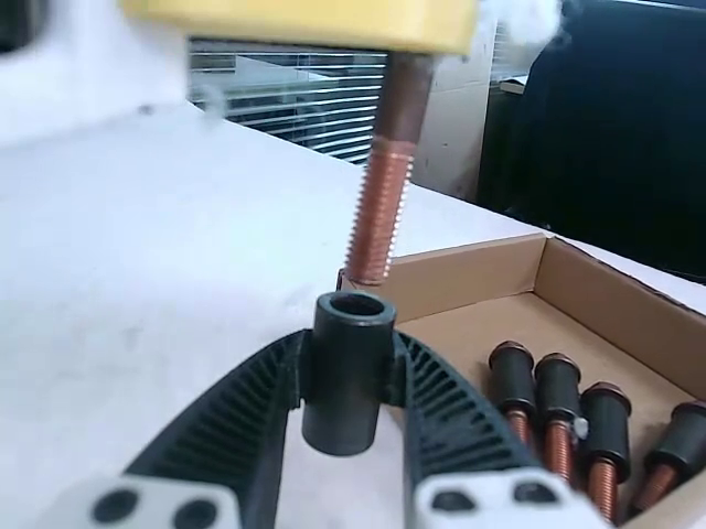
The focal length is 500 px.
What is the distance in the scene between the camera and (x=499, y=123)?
4.623ft

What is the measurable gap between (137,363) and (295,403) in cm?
14.6

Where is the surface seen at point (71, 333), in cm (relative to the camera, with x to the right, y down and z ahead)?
(-14.0, 3.3, 23.9)

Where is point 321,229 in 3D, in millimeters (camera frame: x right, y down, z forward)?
(-32, -27, 377)

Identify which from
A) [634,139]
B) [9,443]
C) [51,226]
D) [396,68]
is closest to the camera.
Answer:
[396,68]

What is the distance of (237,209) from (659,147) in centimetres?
49.0

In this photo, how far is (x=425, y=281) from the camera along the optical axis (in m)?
0.27

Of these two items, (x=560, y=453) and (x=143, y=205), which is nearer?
(x=560, y=453)

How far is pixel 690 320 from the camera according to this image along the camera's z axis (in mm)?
250

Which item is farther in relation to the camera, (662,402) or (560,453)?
(662,402)

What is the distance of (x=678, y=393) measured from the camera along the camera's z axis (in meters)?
0.26

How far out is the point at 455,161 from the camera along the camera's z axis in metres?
1.29

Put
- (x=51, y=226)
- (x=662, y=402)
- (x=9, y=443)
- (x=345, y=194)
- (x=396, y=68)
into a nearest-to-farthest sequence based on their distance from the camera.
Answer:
(x=396, y=68)
(x=9, y=443)
(x=662, y=402)
(x=51, y=226)
(x=345, y=194)

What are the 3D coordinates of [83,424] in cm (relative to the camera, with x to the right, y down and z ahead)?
(-11.0, 6.3, 19.6)

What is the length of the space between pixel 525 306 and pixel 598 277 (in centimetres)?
4.7

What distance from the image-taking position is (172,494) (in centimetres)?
7.3

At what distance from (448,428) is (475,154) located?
1363 millimetres

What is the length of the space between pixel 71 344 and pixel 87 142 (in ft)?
1.00

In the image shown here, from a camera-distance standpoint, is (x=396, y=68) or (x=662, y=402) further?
(x=662, y=402)

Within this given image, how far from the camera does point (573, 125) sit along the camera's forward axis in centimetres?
62.6

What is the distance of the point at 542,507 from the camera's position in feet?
0.24

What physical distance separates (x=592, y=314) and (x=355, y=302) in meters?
0.21

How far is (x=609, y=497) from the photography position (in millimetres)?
184
